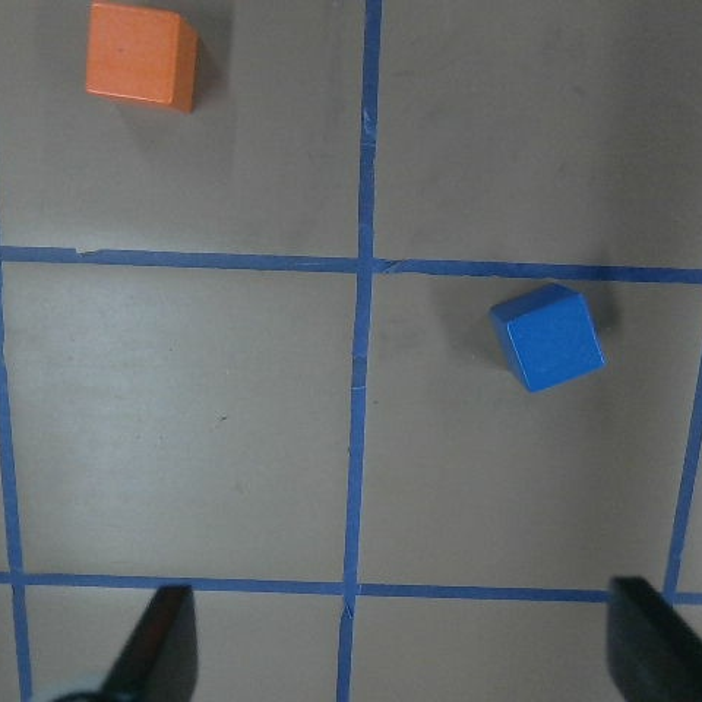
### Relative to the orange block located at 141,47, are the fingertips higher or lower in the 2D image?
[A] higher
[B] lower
[B] lower

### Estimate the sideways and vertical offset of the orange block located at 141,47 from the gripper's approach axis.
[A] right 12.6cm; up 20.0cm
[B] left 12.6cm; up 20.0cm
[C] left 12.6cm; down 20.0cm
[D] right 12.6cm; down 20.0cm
[B] left 12.6cm; up 20.0cm

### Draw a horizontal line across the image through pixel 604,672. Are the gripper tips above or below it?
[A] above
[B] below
[A] above

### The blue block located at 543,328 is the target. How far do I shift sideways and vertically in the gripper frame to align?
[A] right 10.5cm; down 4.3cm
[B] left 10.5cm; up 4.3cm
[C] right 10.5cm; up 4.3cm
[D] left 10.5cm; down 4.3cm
[C] right 10.5cm; up 4.3cm

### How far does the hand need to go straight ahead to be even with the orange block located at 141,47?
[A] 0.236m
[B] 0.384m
[A] 0.236m

